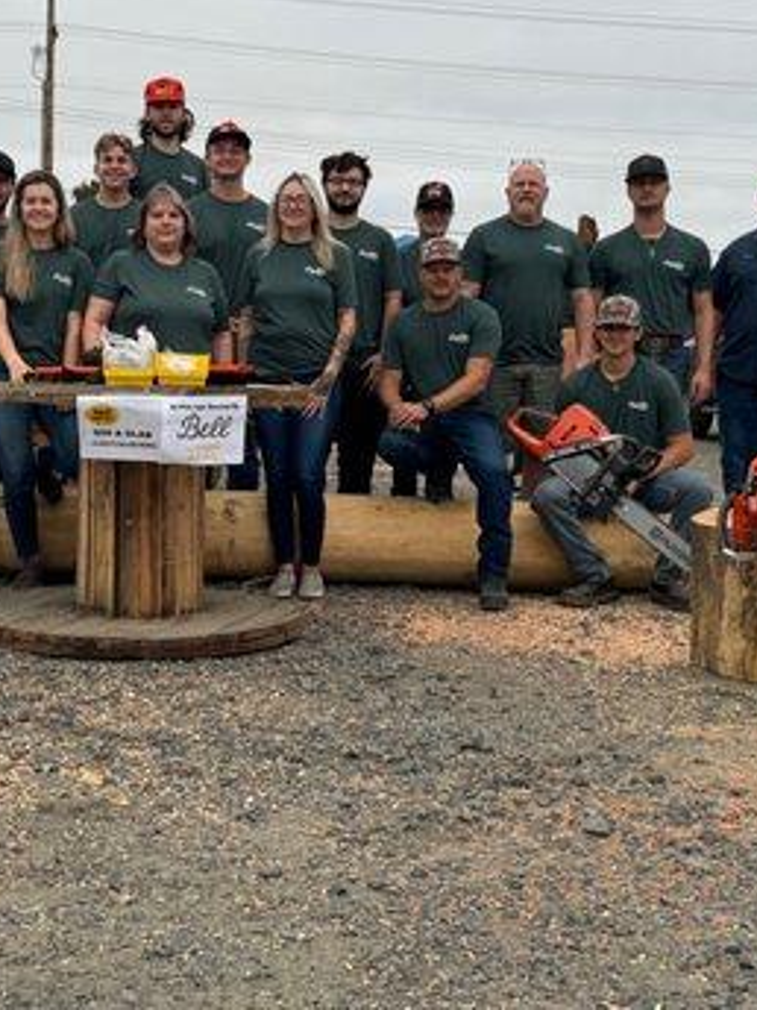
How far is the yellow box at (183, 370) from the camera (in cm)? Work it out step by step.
Edges: (155, 369), (210, 369)
Actual size ≈ 21.2 cm
Size in the image = 210 - 155 = 55 px
Focal length ≈ 1520 px
Distance from the camera = focal length × actual size / size in the image = 1520 × 21.2 / 55 = 585.9 cm
